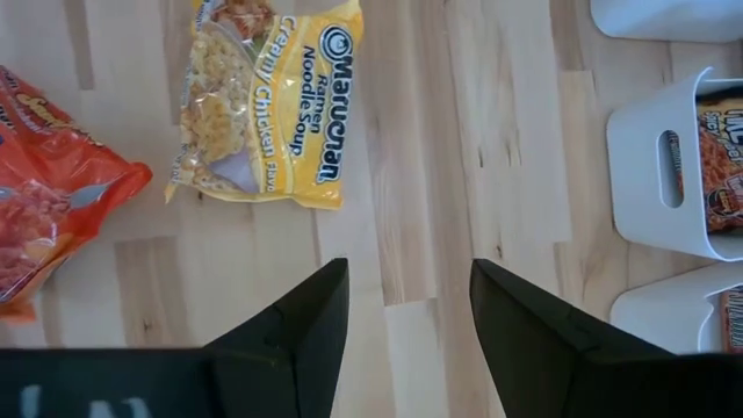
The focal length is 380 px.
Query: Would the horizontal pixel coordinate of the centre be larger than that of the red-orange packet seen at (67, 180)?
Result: yes
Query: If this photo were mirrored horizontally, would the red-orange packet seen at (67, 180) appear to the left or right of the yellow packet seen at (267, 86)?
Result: right
